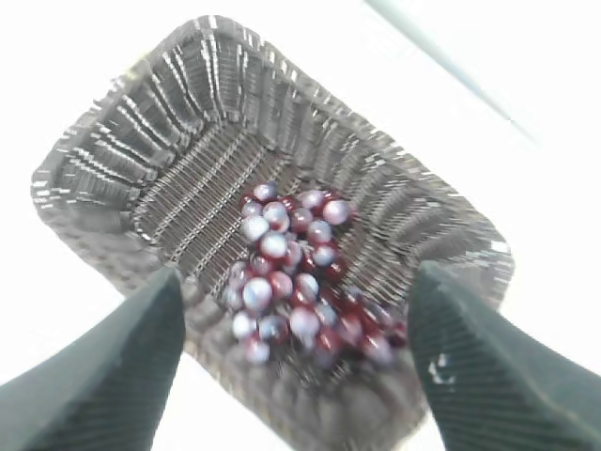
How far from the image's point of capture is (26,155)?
16.14 inches

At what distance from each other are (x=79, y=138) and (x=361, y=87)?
0.26 metres

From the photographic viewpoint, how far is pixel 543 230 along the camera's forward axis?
0.40m

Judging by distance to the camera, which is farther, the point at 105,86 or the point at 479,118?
the point at 479,118

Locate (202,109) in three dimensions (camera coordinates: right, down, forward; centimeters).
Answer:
(-9.2, -9.1, 42.2)

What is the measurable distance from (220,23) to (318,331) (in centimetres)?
25.0

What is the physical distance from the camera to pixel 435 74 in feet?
1.49

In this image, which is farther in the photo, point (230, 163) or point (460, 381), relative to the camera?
point (230, 163)

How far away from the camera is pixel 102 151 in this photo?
13.93 inches

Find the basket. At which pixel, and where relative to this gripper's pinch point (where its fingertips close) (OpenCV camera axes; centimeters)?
[113,150], offset (-14.7, -7.0, 24.0)

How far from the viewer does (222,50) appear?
37.4 centimetres

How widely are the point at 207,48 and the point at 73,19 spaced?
0.17 meters

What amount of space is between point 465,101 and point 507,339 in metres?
0.40

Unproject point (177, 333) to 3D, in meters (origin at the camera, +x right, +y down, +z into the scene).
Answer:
(-0.031, 0.031, 0.113)

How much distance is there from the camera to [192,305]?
0.35 m

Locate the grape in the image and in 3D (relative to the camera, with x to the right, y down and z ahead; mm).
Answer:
[297, 272], at (-4, 50, 363)

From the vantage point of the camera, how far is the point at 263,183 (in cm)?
41.0

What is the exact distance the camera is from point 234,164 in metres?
0.42

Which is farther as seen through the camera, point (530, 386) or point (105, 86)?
point (105, 86)
